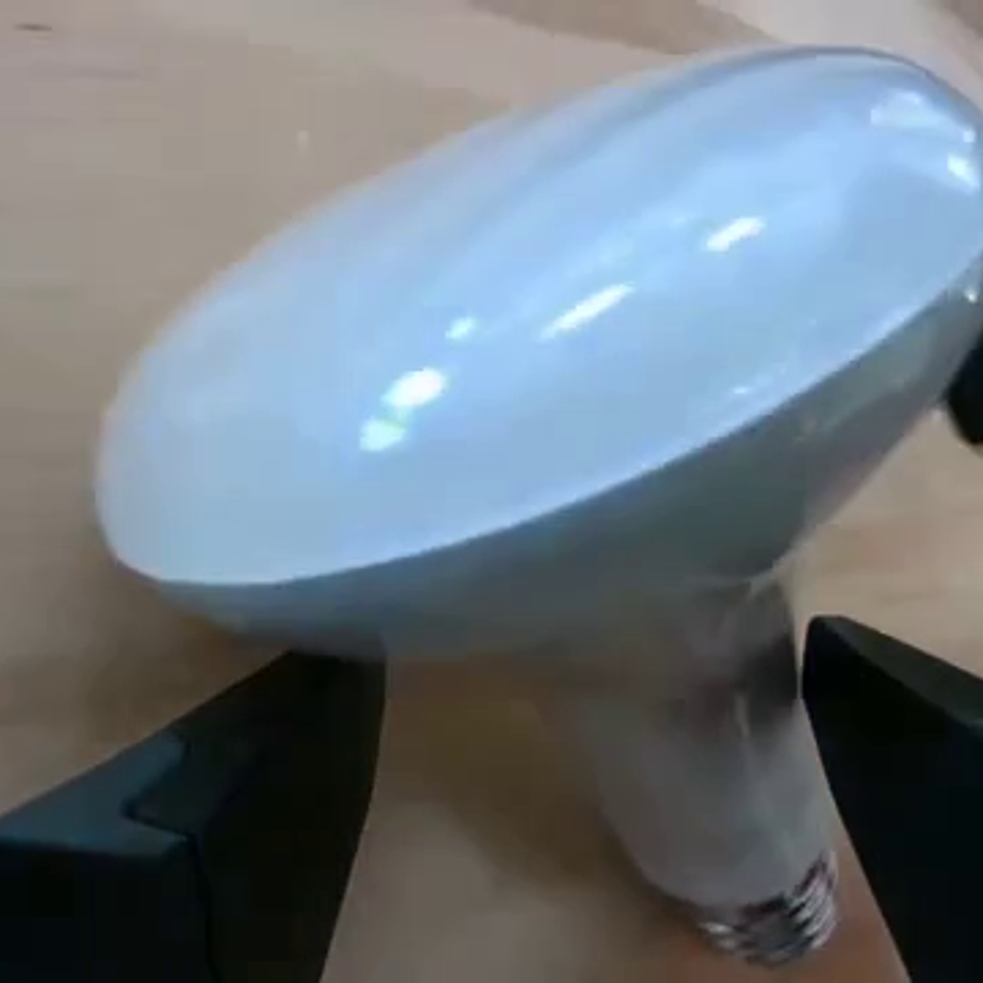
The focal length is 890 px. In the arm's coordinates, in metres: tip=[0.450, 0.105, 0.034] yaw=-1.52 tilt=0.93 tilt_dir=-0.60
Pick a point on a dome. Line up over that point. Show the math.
Dome: pixel (785, 634)
Where the gripper would land: (600, 653)
Gap right in the picture: about 0.018 m
Gap up in the picture: about 0.002 m
Picture right, in the arm's axes = (cos(yaw), sin(yaw)) = (cos(-1.52), sin(-1.52)) = (0.051, -0.999)
Picture up, in the arm's axes = (-sin(yaw), cos(yaw)) = (0.999, 0.051)
Move = gap right * picture right + gap up * picture up = 0.018 * (0.051, -0.999) + 0.002 * (0.999, 0.051) = (0.003, -0.018) m
Goal = tip + move = (0.450, 0.105) + (0.003, -0.018) = (0.453, 0.087) m
Length of the move = sqrt(0.003^2 + (-0.018)^2) = 0.018 m
Lined up already (within 0.02 m)? 0.018 < 0.02, so yes
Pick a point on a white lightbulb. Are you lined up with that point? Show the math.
White lightbulb: pixel (566, 326)
Where the gripper would land: (600, 653)
Gap right in the picture: about -0.037 m
Gap up in the picture: about 0.016 m
Picture right, in the arm's axes = (cos(yaw), sin(yaw)) = (cos(-1.52), sin(-1.52)) = (0.051, -0.999)
Picture up, in the arm's axes = (-sin(yaw), cos(yaw)) = (0.999, 0.051)
Move = gap right * picture right + gap up * picture up = -0.037 * (0.051, -0.999) + 0.016 * (0.999, 0.051) = (0.014, 0.038) m
Goal = tip + move = (0.450, 0.105) + (0.014, 0.038) = (0.464, 0.143) m
Length of the move = sqrt(0.014^2 + 0.038^2) = 0.040 m
Lined up (within 0.02 m)? 0.040 >= 0.02, so no
